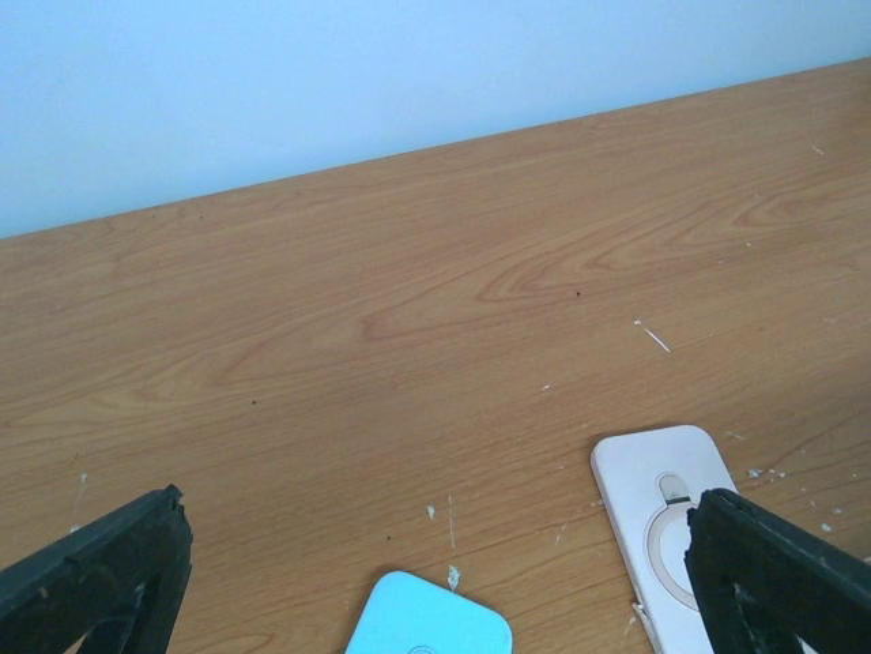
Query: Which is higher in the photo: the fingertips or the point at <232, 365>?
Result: The point at <232, 365>.
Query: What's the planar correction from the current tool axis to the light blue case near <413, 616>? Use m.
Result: Left 0.012m / down 0.171m.
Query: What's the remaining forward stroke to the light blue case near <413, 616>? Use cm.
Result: Roughly 10.9cm.
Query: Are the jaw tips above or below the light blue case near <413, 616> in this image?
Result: Above.
